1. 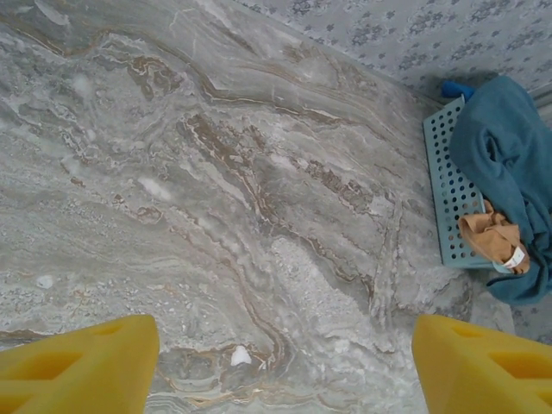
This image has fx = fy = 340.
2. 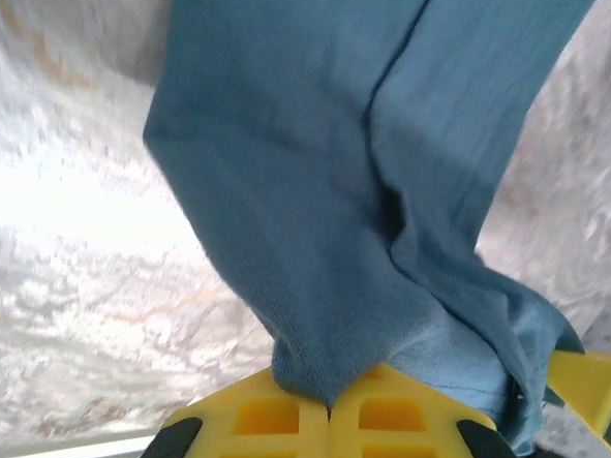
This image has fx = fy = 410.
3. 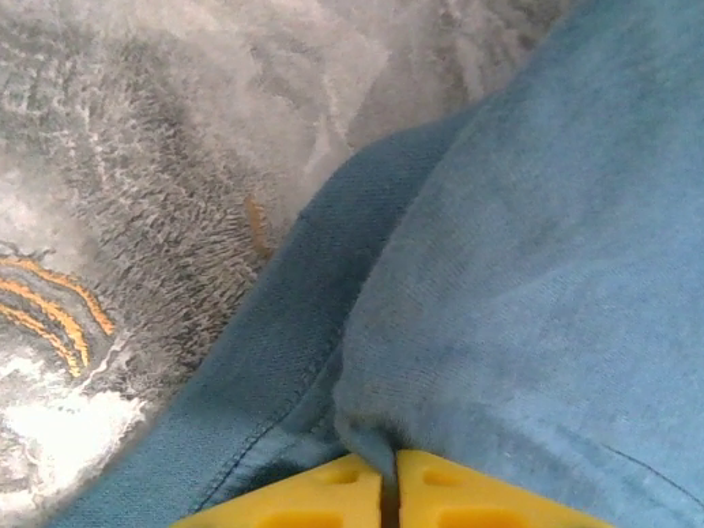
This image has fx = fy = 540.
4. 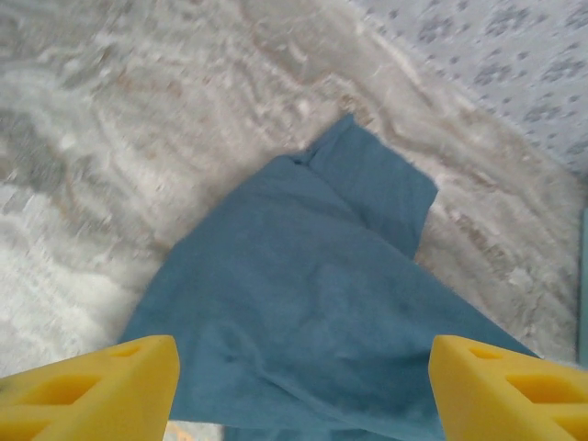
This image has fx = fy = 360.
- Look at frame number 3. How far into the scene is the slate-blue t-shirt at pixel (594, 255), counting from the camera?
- 9.7 cm.
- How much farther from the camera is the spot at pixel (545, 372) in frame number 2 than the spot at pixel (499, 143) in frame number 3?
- 11.1 cm.
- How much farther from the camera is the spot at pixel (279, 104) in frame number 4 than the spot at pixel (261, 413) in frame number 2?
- 32.5 cm.
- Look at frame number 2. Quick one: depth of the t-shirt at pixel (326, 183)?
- 18.2 cm.
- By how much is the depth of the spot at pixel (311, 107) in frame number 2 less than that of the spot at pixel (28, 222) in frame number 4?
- 10.3 cm.
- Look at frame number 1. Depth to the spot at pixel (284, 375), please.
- 34.4 cm.
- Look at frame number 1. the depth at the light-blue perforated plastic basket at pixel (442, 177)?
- 56.4 cm.
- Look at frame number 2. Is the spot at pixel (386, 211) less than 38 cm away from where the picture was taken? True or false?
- True.
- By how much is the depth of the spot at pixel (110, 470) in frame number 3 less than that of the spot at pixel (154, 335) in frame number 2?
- 9.2 cm.
